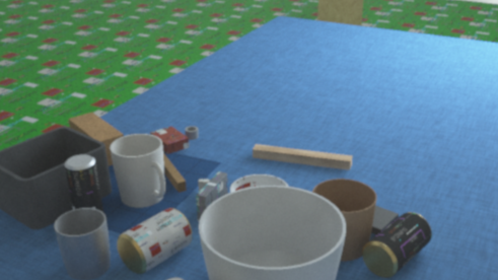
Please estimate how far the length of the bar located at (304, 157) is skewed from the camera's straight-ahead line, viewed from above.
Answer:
73 degrees
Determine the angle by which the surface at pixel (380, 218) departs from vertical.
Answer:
90 degrees
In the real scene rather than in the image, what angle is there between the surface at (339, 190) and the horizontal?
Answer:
88 degrees
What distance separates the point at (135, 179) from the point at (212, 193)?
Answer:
5.9in
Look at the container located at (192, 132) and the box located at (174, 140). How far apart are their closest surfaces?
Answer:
0.8in
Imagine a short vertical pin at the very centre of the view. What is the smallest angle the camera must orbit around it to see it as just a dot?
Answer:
64 degrees
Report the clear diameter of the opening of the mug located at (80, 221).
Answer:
3.0in
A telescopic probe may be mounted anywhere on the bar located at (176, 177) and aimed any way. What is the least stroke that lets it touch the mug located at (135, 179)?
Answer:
1.0in
